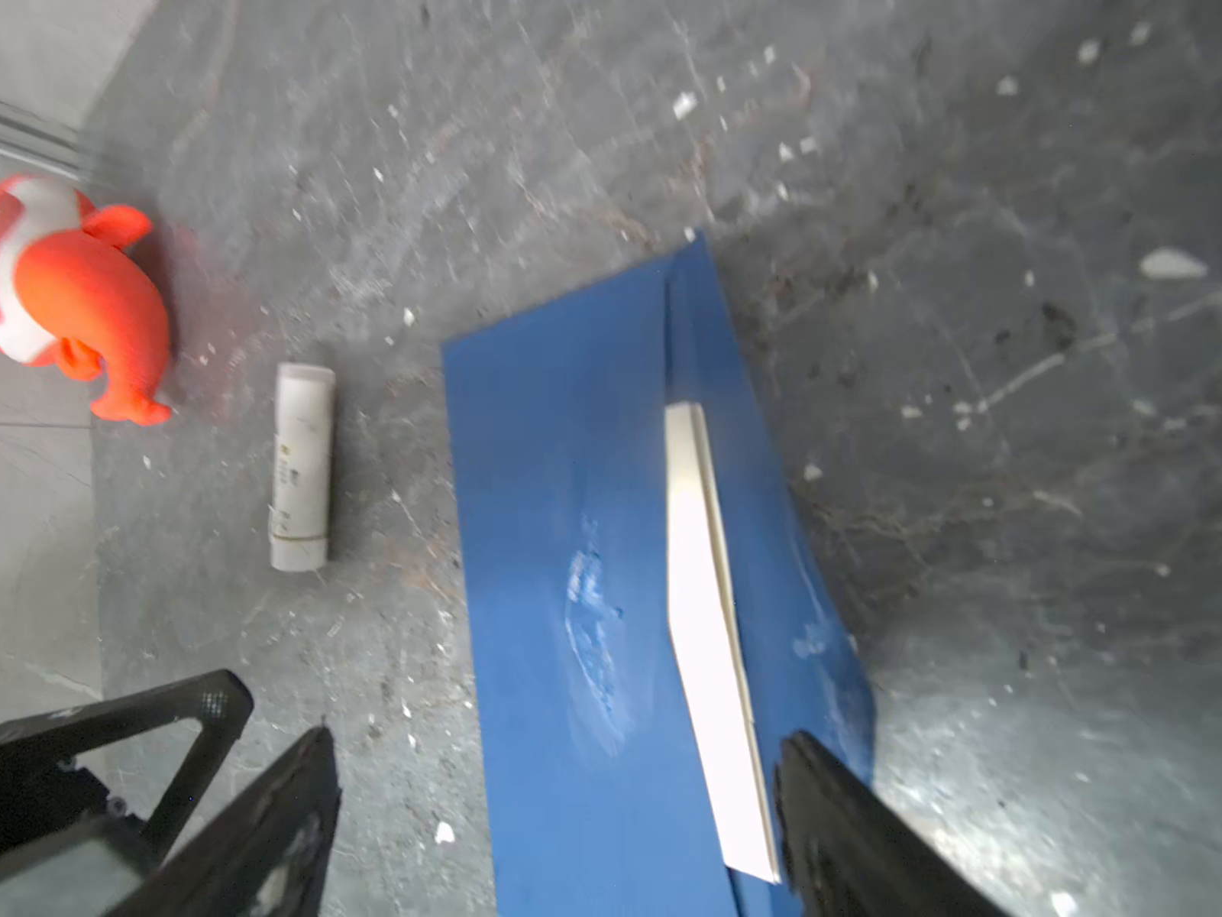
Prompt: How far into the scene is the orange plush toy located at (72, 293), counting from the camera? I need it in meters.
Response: Maybe 0.350 m.

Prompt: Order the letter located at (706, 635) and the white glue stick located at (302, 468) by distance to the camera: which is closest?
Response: The letter is closest.

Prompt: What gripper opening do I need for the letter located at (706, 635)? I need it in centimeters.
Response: 2.1 cm, roughly.

